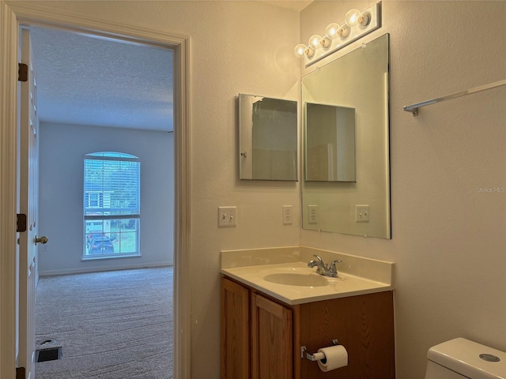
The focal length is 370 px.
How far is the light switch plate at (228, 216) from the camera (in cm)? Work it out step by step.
Opposite edges: (227, 206), (227, 227)
Real size ~ 11.7 cm
Size in pixels = 227 - 206 = 21 px
Distance = focal length * real size / size in pixels = 370 * 11.7 / 21 = 206.1 cm
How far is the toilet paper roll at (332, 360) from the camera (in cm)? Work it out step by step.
Opposite edges: (317, 362), (347, 353)
Real size ~ 12.0 cm
Size in pixels = sqrt((347 - 317)**2 + (362 - 353)**2) = 31 px
Distance = focal length * real size / size in pixels = 370 * 12.0 / 31 = 143.2 cm
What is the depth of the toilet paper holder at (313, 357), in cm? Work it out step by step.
Opposite edges: (300, 352), (338, 344)
Real size ~ 14.8 cm
Size in pixels = sqrt((338 - 300)**2 + (352 - 344)**2) = 39 px
Distance = focal length * real size / size in pixels = 370 * 14.8 / 39 = 140.4 cm
